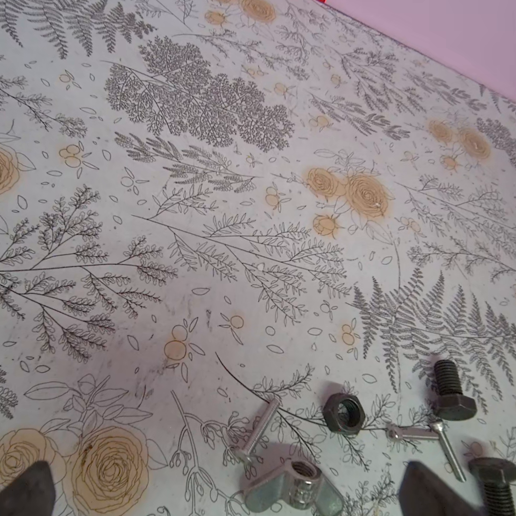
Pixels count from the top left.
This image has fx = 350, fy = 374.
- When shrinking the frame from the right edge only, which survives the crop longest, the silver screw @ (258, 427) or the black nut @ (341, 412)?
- The silver screw.
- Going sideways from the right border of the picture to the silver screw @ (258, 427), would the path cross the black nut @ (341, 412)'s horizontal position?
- Yes.
